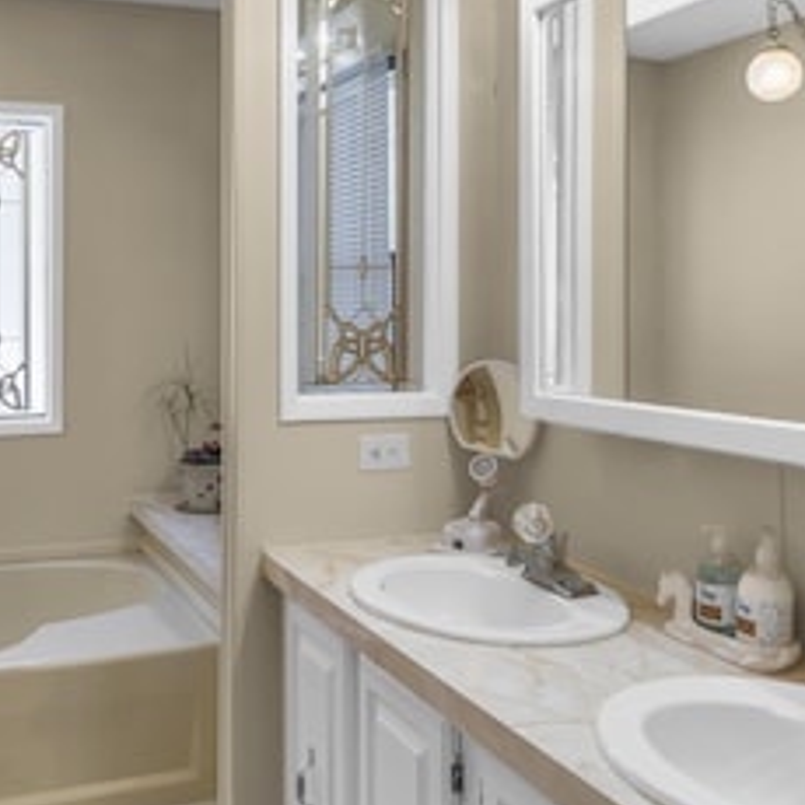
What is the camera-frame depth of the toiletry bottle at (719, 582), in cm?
159.5
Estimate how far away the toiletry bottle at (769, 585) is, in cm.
149.9
